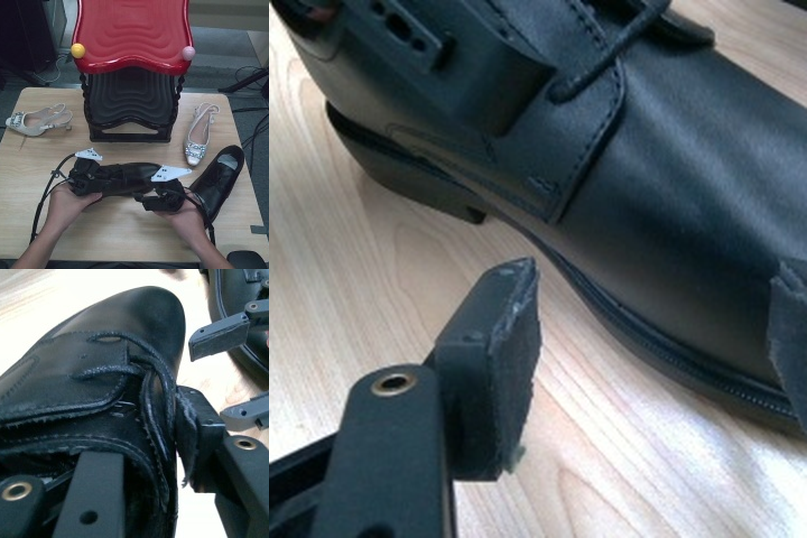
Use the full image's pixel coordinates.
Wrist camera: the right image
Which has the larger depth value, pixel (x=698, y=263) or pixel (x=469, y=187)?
pixel (x=469, y=187)

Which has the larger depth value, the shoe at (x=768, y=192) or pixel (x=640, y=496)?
pixel (x=640, y=496)

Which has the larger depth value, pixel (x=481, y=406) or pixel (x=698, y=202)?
pixel (x=698, y=202)

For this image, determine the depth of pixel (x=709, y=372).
~138 mm

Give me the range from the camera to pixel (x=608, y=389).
~156 mm

